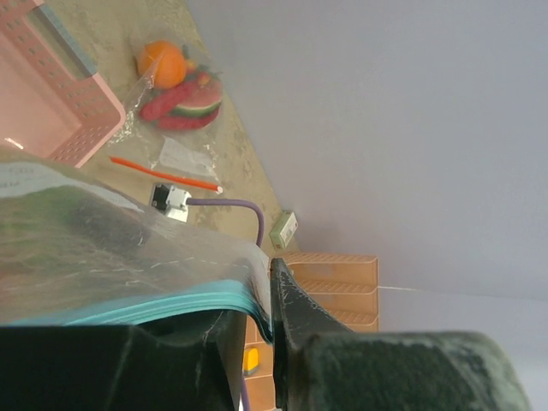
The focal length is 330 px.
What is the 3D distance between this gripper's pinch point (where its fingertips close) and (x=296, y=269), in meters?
0.866

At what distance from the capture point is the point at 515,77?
56.1cm

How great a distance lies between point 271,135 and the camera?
2.713 ft

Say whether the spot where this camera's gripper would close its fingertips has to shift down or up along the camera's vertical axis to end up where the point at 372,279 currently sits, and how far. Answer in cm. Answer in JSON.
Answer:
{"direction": "down", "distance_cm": 16.6}

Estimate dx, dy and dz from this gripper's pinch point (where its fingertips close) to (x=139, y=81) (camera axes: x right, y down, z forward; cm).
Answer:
(-21.9, -23.3, 39.5)

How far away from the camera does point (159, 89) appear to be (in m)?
0.541

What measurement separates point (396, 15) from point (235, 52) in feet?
1.061

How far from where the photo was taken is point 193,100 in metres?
0.591

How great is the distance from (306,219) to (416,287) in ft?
1.393

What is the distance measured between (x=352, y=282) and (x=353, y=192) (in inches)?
9.91

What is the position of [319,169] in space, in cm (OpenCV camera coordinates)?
(10.6, -9.8, 85.4)

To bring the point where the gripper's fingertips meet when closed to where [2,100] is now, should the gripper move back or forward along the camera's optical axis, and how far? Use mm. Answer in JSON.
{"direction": "forward", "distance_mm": 229}

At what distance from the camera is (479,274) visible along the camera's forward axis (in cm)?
93.1

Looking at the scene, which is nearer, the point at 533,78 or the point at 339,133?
the point at 533,78

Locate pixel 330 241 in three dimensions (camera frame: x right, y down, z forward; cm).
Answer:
(16.5, 10.5, 104.8)

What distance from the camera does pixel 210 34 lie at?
0.692 meters

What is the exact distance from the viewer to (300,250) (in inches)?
43.74

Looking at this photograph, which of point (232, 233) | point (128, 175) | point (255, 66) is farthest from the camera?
point (232, 233)

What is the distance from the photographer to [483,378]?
0.098 feet

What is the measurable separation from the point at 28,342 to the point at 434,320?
1112 millimetres

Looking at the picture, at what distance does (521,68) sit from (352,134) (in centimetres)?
31.9

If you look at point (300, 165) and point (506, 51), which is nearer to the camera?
point (506, 51)

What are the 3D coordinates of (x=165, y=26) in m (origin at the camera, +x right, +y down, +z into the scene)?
(-0.207, -0.334, 0.607)

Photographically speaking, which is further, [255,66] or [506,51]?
[255,66]

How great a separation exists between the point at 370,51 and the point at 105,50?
1.479ft

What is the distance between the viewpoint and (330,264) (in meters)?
0.902

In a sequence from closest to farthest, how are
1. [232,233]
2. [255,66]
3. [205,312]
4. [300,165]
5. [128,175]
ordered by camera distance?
[205,312] → [128,175] → [255,66] → [232,233] → [300,165]
